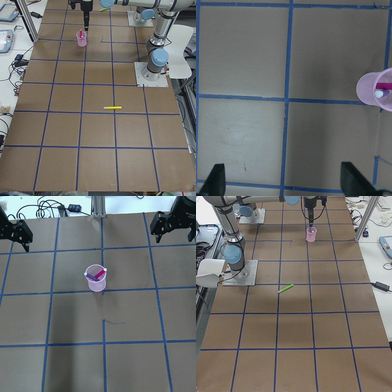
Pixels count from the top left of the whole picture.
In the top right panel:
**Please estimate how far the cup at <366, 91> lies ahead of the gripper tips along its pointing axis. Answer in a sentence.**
The gripper's remaining advance to be level with the cup at <366, 91> is 26.9 centimeters.

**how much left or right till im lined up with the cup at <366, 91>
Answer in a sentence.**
Lining my fingers up with the cup at <366, 91> takes a sideways move of 20.7 centimeters to the right.

